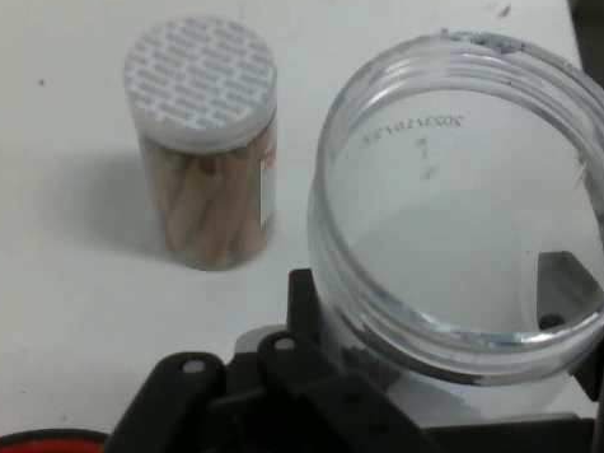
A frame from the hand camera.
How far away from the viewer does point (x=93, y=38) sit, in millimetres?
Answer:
Looks like 490 millimetres.
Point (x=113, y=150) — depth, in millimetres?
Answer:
Maybe 446 millimetres.
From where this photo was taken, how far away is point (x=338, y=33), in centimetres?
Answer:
That's 50.1 centimetres.
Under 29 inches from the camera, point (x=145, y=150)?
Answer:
yep
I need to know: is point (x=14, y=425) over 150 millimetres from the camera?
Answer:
yep
